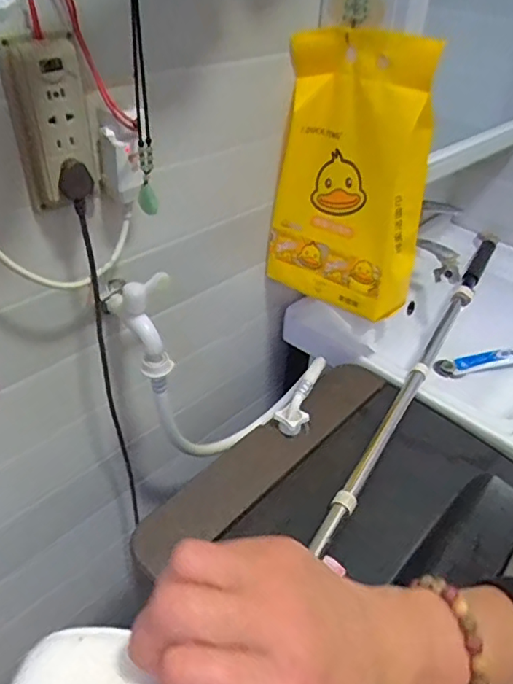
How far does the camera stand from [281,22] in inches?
28.02

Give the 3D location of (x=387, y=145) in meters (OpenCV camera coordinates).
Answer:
(0.166, -0.249, 0.732)

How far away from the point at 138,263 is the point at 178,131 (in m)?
0.180

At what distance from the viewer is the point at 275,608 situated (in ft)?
0.757

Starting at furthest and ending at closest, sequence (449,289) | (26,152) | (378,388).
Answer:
(449,289), (378,388), (26,152)

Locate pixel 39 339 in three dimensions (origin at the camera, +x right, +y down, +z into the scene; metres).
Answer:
(-0.243, -0.003, 0.650)

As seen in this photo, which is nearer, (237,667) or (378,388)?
(237,667)

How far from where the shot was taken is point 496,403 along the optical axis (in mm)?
1238

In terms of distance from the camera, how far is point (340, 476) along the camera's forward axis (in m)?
0.782

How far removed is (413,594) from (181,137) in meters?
0.634

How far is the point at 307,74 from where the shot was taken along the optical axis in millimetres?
768

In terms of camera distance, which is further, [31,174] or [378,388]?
[378,388]

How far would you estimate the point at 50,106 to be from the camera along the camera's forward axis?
0.511 metres

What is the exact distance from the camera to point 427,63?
667mm

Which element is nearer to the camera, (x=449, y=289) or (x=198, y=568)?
(x=198, y=568)

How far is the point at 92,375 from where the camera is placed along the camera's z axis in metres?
0.739

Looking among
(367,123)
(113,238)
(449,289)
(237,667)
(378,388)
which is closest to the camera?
(237,667)

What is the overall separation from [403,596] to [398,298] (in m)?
0.591

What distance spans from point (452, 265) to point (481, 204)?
0.272 m

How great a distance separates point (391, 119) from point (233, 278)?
1.047ft

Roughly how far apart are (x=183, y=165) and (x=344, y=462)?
0.459 metres

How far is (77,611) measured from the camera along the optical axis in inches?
36.90

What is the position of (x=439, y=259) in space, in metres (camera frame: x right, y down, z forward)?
(0.345, -0.155, 1.089)
